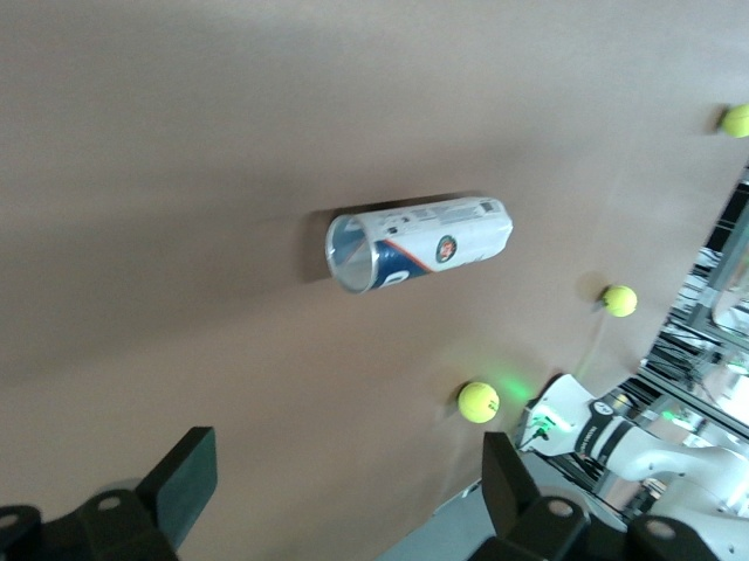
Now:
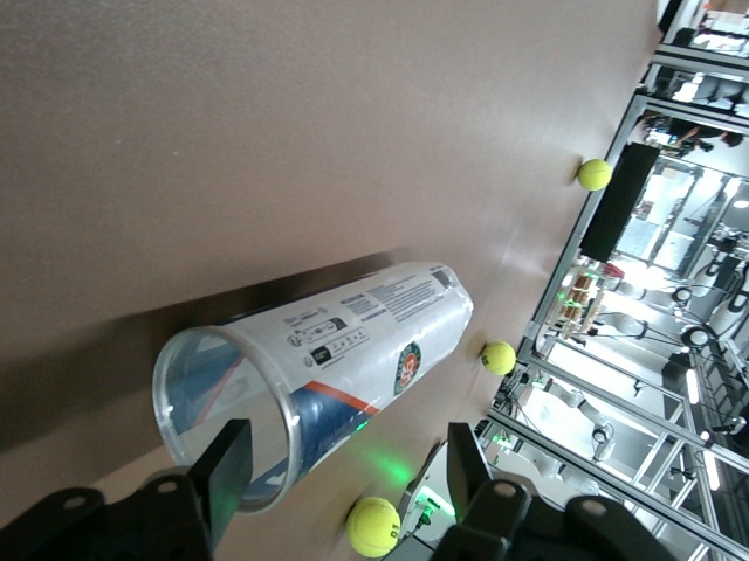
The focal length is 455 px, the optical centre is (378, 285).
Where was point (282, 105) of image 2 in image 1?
[375, 119]
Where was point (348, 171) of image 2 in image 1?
[418, 145]
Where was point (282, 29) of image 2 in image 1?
[371, 88]
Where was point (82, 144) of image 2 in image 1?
[300, 146]
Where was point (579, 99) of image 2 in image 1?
[688, 53]
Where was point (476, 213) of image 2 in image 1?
[549, 166]
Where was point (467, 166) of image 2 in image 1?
[526, 132]
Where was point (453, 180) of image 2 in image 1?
[513, 143]
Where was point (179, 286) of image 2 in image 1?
[334, 201]
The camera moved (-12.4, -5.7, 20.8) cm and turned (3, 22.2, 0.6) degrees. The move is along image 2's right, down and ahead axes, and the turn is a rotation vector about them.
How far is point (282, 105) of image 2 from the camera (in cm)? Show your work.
Same point in image 1: (375, 119)
Lens distortion: small
Corrected for the turn = (375, 119) rotated by (-3, -22.2, -0.6) degrees = (189, 134)
Parallax in x = 189 − 282 = -93 px
Pixels from centre = 189 − 378 = -189 px
Depth = (focal length × move right − pixels from centre × move ahead) / parallax = (455 × (-12.4) − (-189) × 20.8) / (-93) = (-5642 − (-3931.2)) / (-93) = -1710.8 / (-93) = 18.4 cm
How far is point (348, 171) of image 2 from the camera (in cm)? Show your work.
Same point in image 1: (418, 145)
Lens distortion: small
Corrected for the turn = (418, 145) rotated by (-3, -22.2, -0.6) degrees = (237, 166)
Parallax in x = 237 − 348 = -111 px
Pixels from centre = 237 − 378 = -141 px
Depth = (focal length × move right − pixels from centre × move ahead) / parallax = (455 × (-12.4) − (-141) × 20.8) / (-111) = (-5642 − (-2932.8)) / (-111) = -2709.2 / (-111) = 24.4 cm
